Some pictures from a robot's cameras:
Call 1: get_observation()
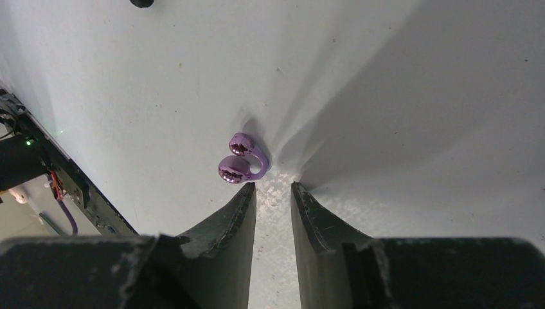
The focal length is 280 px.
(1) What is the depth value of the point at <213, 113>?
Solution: 0.162 meters.
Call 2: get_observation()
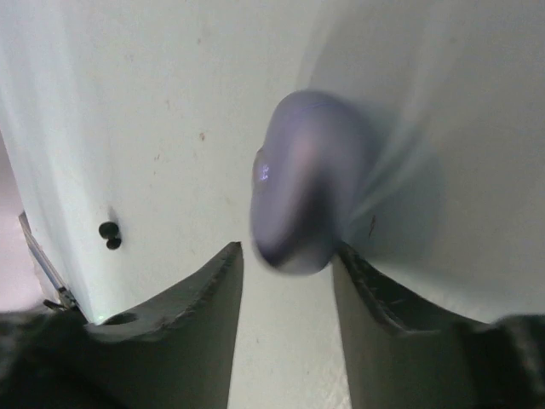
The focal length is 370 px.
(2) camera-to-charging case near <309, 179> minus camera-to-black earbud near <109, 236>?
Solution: -0.222 meters.
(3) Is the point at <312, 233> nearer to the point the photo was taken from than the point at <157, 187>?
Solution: Yes.
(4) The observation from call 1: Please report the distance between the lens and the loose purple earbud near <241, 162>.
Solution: Depth: 0.155 meters.
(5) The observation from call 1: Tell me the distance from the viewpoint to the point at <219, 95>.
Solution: Roughly 0.152 meters.
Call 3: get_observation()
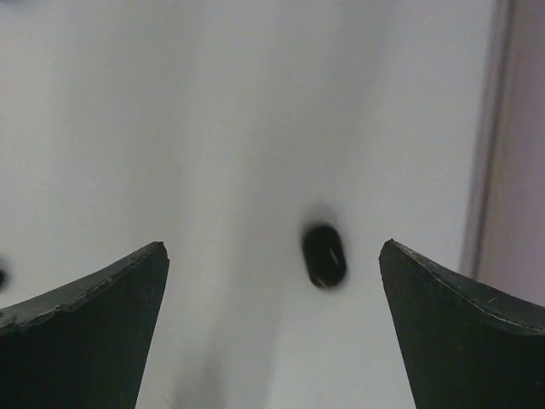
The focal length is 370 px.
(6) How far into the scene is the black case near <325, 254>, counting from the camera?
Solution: Its depth is about 0.349 meters.
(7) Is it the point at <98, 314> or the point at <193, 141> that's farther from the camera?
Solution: The point at <193, 141> is the more distant one.
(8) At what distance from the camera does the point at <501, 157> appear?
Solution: About 0.382 meters.
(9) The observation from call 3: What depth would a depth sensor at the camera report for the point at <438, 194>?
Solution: About 0.371 meters from the camera.
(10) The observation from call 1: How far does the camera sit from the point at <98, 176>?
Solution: 0.328 meters or so.
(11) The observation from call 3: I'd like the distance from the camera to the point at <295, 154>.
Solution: Maybe 0.364 meters.
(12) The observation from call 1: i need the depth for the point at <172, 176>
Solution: Around 0.226 meters.
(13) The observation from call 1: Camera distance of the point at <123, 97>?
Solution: Depth: 0.212 meters.
